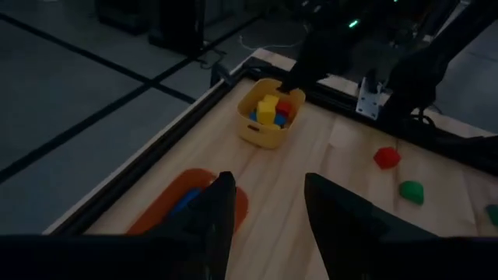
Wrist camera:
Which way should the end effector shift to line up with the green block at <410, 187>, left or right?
Right, that's it.
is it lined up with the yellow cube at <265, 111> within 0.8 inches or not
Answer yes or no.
no
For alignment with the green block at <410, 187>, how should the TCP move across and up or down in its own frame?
Shift 273 millimetres right and 171 millimetres down.
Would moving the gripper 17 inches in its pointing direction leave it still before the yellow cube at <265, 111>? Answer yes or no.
no
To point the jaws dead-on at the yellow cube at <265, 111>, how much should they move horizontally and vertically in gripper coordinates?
It's 15 millimetres right and 48 millimetres down.
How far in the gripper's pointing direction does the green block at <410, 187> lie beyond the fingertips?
Looks like 296 millimetres.
